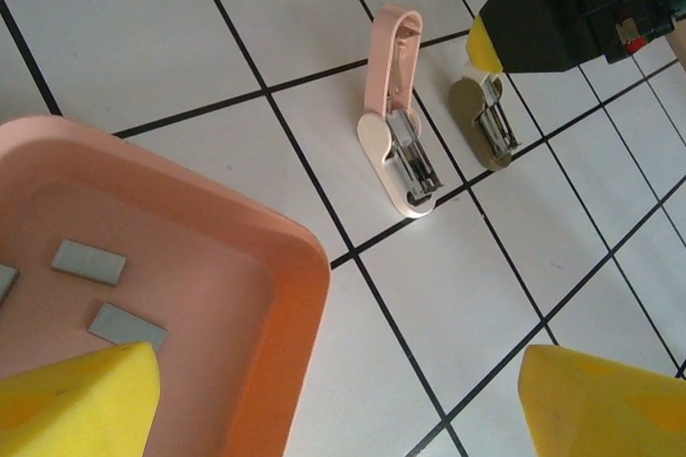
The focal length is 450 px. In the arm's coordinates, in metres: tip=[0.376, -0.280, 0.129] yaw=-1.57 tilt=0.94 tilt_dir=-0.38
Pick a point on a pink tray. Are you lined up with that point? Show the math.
Pink tray: pixel (222, 272)
Going straight down, the gripper lands at: (213, 373)
Gap right in the picture ≈ 0.000 m
Gap up in the picture ≈ 0.043 m
Picture right, in the arm's axes = (cos(yaw), sin(yaw)) = (cos(-1.57), sin(-1.57)) = (0.001, -1.000)
Picture up, in the arm's axes = (-sin(yaw), cos(yaw)) = (1.000, 0.001)
Move = gap right × picture right + gap up × picture up = 0.000 × (0.001, -1.000) + 0.043 × (1.000, 0.001) = (0.043, 0.000) m
Goal = tip + move = (0.376, -0.280) + (0.043, 0.000) = (0.419, -0.280) m
Distance to move = √(0.043² + 0.000²) = 0.043 m
Lined up (within 0.02 m)? 0.043 ≥ 0.02, so no
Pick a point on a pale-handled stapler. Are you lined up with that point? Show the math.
Pale-handled stapler: pixel (388, 126)
Going straight down, the gripper lands at: (213, 373)
Gap right in the picture ≈ 0.075 m
Gap up in the picture ≈ 0.126 m
Picture right, in the arm's axes = (cos(yaw), sin(yaw)) = (cos(-1.57), sin(-1.57)) = (0.001, -1.000)
Picture up, in the arm's axes = (-sin(yaw), cos(yaw)) = (1.000, 0.001)
Move = gap right × picture right + gap up × picture up = 0.075 × (0.001, -1.000) + 0.126 × (1.000, 0.001) = (0.126, -0.075) m
Goal = tip + move = (0.376, -0.280) + (0.126, -0.075) = (0.502, -0.355) m
Distance to move = √(0.126² + (-0.075)²) = 0.147 m
Lined up (within 0.02 m)? 0.147 ≥ 0.02, so no
